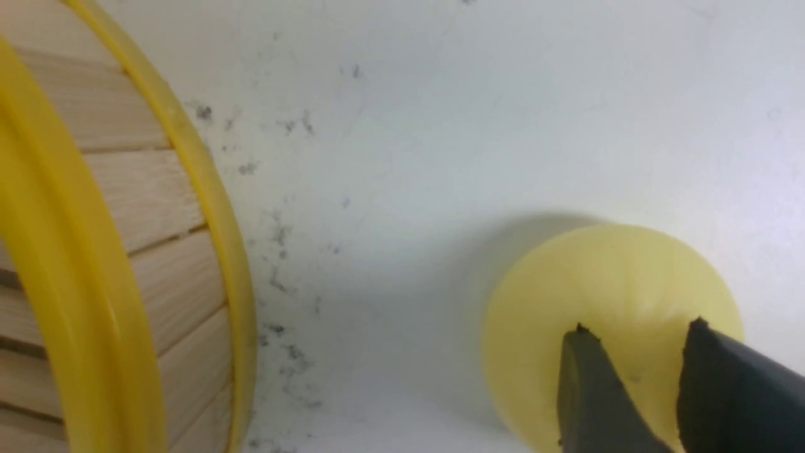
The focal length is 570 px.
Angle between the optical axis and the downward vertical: 7 degrees
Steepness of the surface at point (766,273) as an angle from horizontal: 0 degrees
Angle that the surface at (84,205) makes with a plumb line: 2 degrees
